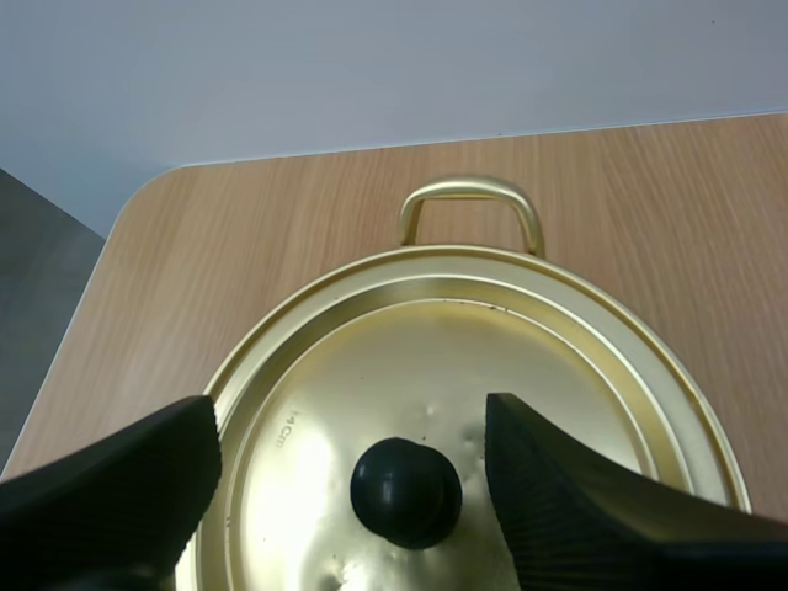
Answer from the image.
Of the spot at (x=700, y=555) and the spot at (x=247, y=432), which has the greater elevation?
spot at (x=700, y=555)

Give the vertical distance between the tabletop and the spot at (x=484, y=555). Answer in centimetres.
7.8

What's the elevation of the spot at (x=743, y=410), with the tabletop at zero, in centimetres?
0.0

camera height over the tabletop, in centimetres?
22.4

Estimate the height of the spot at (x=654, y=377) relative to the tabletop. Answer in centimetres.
7.6

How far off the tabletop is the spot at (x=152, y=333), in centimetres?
0.0

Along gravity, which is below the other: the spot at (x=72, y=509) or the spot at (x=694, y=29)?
spot at (x=694, y=29)

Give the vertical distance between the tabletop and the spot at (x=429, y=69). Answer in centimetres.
5.4

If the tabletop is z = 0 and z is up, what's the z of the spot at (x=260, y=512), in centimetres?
7.2

